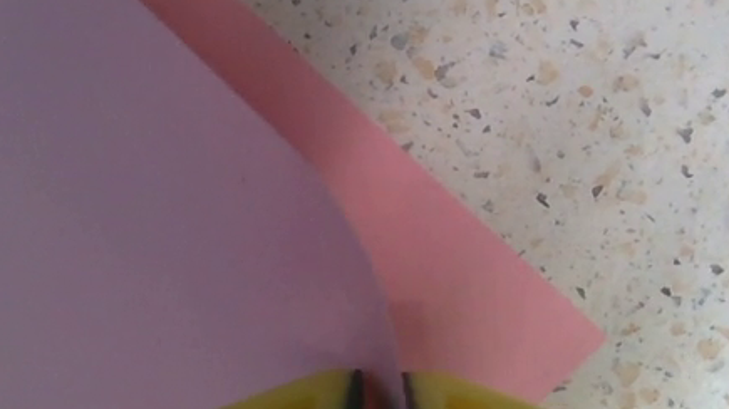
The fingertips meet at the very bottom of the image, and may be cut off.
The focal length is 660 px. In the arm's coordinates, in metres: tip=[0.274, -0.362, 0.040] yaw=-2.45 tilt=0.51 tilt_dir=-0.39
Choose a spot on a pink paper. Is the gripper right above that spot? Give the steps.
Pink paper: pixel (109, 238)
Going straight down, the gripper lands at: (417, 350)
Offset right in the picture ≈ -0.061 m
Offset up in the picture ≈ 0.018 m
Picture right, in the arm's axes = (cos(yaw), sin(yaw)) = (cos(-2.45), sin(-2.45)) = (-0.770, -0.638)
Picture up, in the arm's axes = (-sin(yaw), cos(yaw)) = (0.638, -0.770)
Move = offset right · picture right + offset up · picture up = -0.061 · (-0.770, -0.638) + 0.018 · (0.638, -0.770) = (0.058, 0.025) m
New position = tip + move = (0.274, -0.362) + (0.058, 0.025) = (0.332, -0.337) m
Length of the move = √(0.058² + 0.025²) = 0.063 m
Lined up (within 0.02 m)? 0.063 ≥ 0.02, so no
